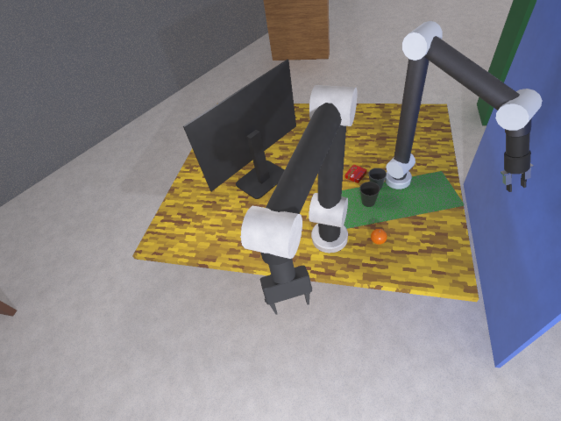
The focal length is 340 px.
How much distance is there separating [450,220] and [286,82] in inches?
34.56

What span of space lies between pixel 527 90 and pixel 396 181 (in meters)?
0.59

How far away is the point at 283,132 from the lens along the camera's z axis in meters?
1.58

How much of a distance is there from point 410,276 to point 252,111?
876 mm

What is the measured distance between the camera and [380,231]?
1.29 m

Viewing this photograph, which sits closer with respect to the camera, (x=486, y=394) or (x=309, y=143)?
(x=309, y=143)

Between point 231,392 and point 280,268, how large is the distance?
108.7 centimetres

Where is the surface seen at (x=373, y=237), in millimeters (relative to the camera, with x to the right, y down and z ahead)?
(356, 102, 1289)

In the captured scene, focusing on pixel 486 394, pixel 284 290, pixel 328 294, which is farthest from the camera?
pixel 328 294

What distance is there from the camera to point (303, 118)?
1.91 metres

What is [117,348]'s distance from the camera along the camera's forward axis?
1.83 metres

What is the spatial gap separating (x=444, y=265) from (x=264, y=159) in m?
0.85

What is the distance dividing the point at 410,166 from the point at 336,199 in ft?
1.53

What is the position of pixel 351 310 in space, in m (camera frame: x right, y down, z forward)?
(0.374, 0.532, 1.791)

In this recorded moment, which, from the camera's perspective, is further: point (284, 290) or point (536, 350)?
point (536, 350)

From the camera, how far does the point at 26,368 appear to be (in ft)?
5.98

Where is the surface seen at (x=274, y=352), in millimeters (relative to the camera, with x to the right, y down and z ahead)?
(-29, 715, 1707)

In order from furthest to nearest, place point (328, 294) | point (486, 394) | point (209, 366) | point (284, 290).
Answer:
point (328, 294), point (209, 366), point (486, 394), point (284, 290)

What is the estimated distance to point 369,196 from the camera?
137.4cm

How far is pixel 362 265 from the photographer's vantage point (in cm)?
126.8

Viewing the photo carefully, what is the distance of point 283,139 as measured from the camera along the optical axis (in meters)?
1.81

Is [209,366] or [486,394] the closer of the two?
[486,394]

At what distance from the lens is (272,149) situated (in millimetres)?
1770
